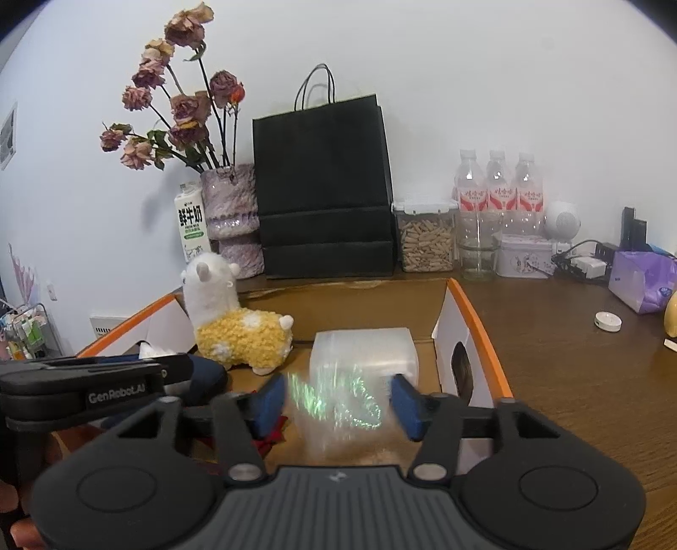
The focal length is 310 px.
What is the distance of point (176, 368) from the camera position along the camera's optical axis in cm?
15.4

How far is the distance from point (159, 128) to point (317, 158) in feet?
1.731

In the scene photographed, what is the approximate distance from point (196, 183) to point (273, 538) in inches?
29.58

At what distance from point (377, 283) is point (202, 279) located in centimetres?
17.0

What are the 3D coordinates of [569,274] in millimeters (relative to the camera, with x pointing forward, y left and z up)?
(465, -424, 57)

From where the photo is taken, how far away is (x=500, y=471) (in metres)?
0.052

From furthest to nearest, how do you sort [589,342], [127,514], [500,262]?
[500,262], [589,342], [127,514]

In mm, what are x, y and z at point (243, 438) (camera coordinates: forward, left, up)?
(68, 23, -32)

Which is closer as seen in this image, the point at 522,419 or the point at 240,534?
the point at 240,534

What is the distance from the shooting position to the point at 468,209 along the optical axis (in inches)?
20.58

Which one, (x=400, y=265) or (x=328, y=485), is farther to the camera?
(x=400, y=265)

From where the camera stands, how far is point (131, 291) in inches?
36.09

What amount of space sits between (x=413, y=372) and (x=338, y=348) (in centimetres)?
6.4

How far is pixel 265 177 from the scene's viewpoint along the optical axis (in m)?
0.559

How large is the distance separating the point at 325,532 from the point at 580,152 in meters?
0.764

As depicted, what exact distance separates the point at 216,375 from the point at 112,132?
640mm

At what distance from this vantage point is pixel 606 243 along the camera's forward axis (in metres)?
0.500

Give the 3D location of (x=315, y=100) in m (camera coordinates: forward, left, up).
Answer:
(0.571, 0.049, 0.440)

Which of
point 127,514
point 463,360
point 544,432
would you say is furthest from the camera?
point 463,360

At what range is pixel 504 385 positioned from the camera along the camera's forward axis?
14.0 cm

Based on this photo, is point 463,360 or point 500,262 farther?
point 500,262

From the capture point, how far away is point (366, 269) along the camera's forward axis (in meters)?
0.570

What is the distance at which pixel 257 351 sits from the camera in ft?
0.943
